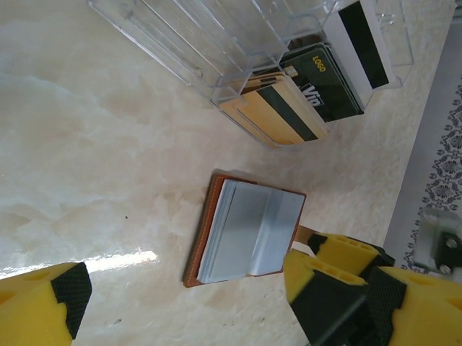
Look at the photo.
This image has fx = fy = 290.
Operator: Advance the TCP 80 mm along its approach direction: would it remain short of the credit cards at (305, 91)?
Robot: Yes
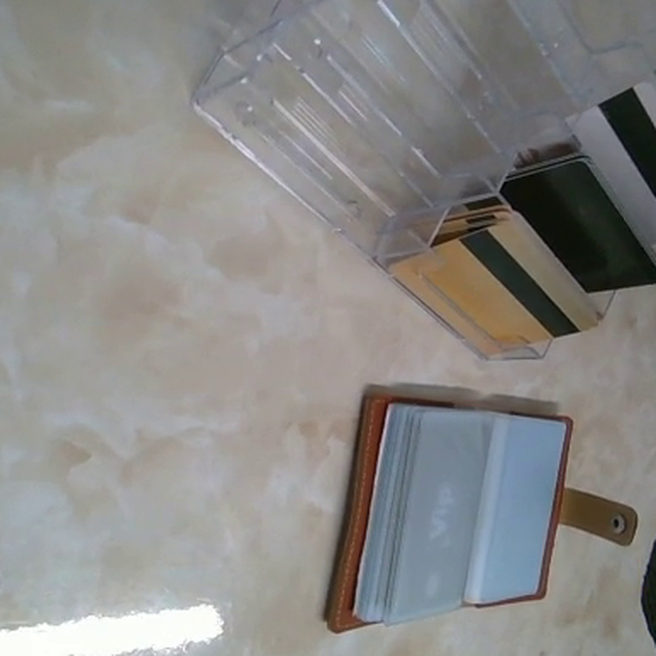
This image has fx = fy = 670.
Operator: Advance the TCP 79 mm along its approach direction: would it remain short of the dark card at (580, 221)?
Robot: Yes
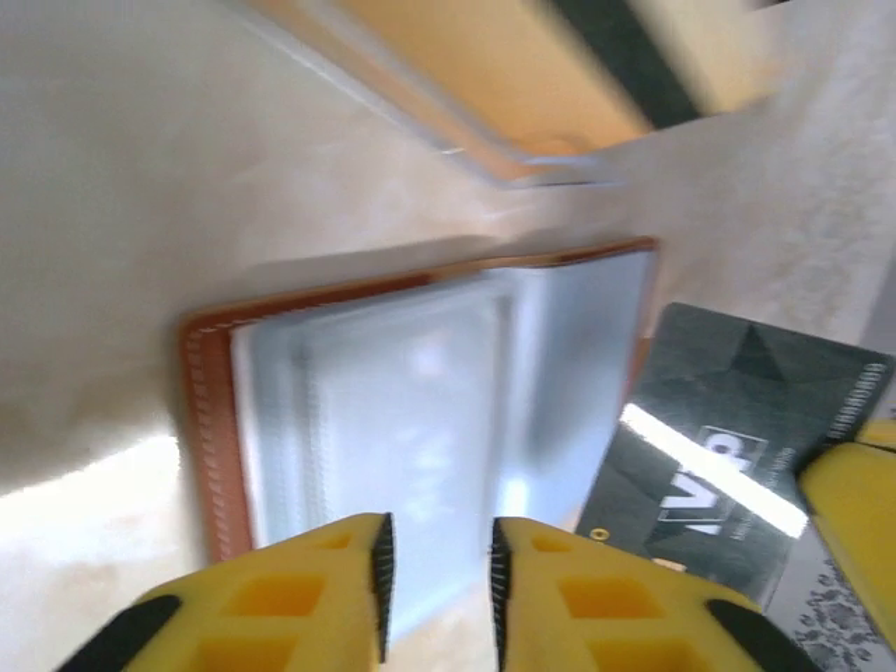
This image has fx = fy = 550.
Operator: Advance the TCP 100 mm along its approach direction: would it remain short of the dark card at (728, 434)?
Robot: No
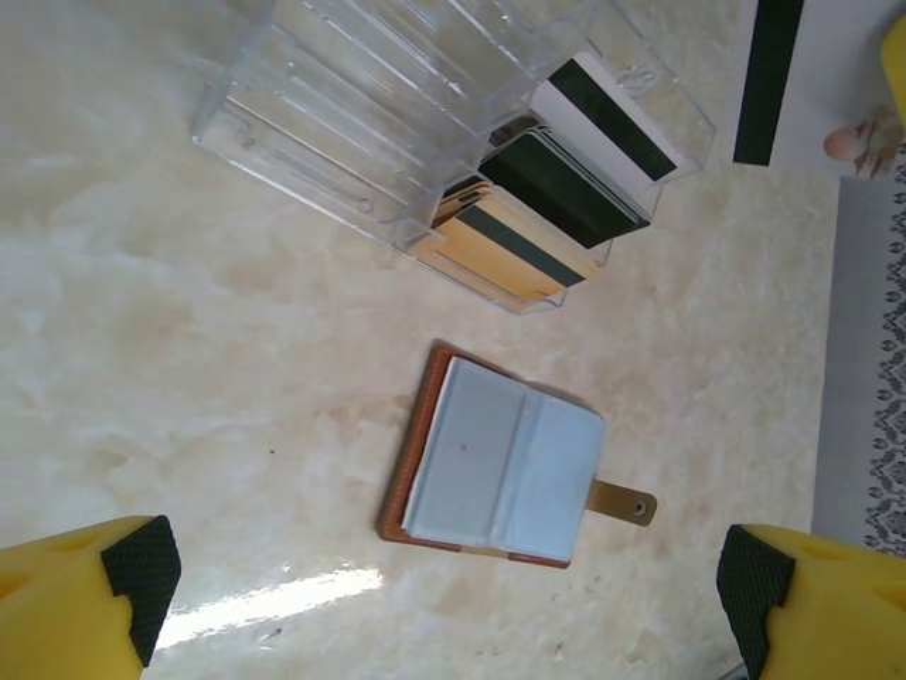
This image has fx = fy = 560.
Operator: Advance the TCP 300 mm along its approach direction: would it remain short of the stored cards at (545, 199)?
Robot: No
